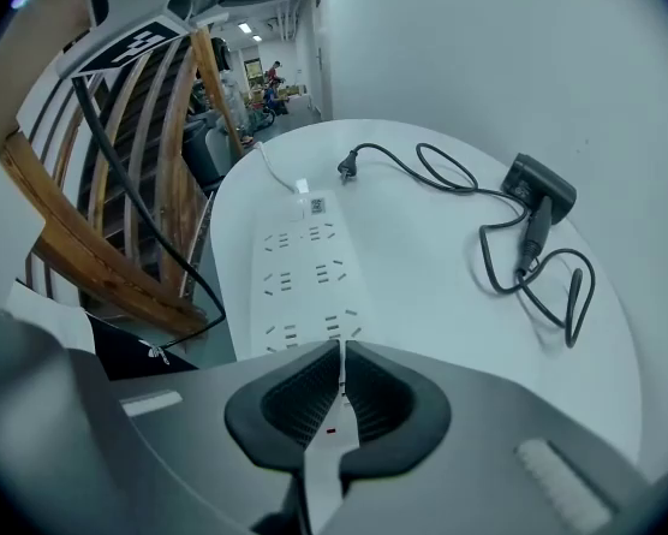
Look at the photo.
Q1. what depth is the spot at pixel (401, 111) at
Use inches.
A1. ~23.6in

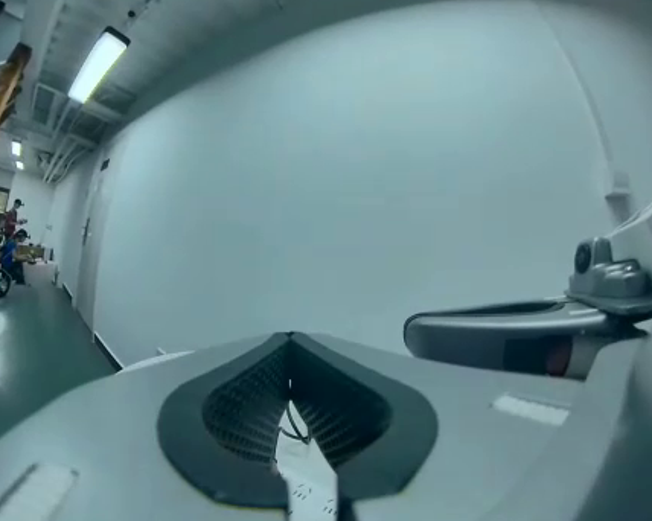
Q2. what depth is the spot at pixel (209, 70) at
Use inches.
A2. ~43.6in

